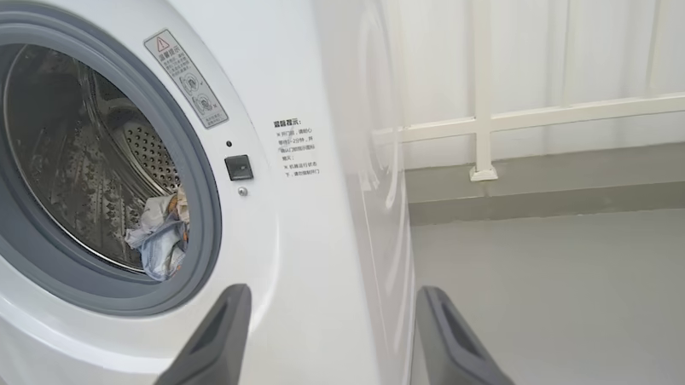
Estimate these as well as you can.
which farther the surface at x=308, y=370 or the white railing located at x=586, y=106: the white railing located at x=586, y=106
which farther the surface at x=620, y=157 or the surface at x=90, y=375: the surface at x=620, y=157
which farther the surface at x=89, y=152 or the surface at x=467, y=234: the surface at x=467, y=234
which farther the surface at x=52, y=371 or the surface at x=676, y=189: the surface at x=676, y=189
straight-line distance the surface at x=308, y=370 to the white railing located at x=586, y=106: 96.4cm
